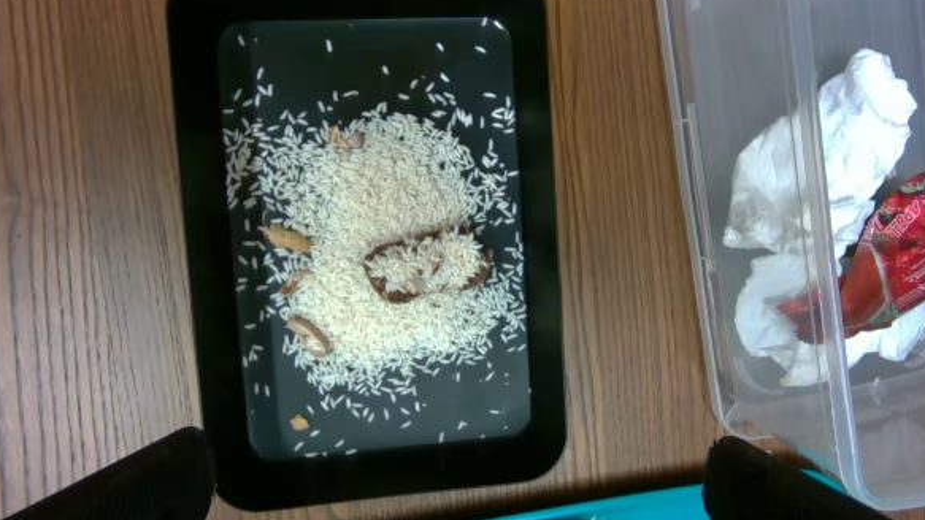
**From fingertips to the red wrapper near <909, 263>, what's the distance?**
I'd put it at 0.338 meters.

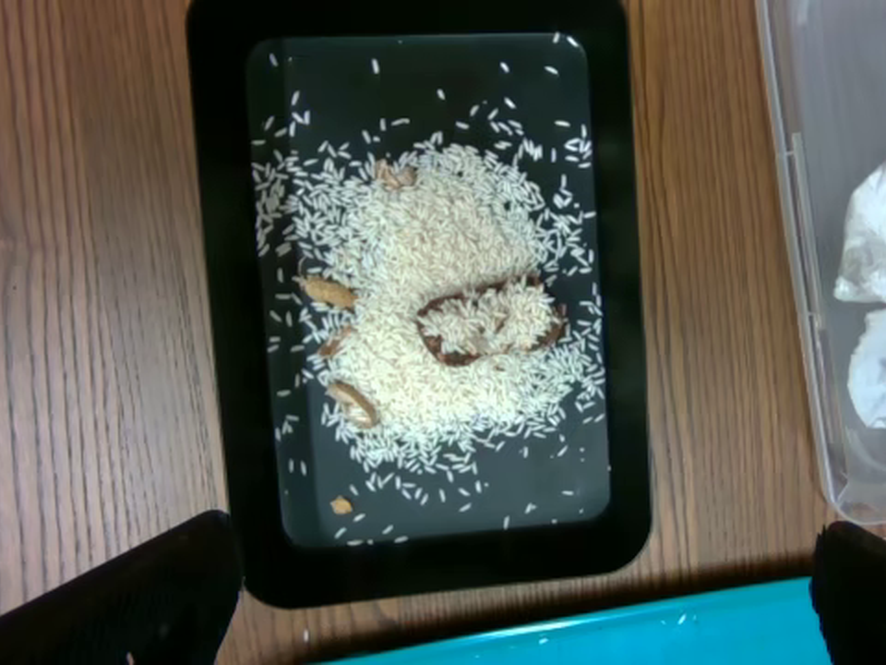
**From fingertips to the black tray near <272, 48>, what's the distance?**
I'd put it at 0.281 meters.

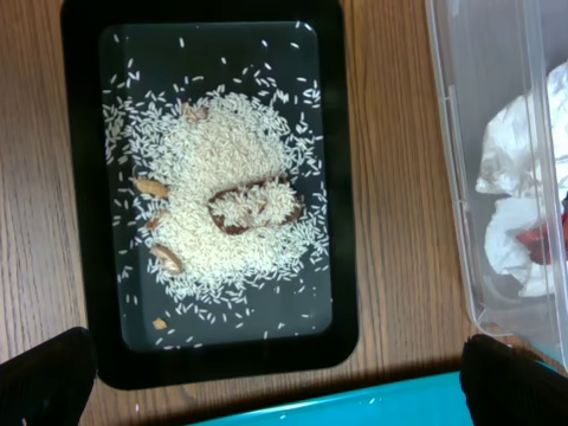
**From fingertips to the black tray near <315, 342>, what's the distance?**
I'd put it at 0.231 meters.

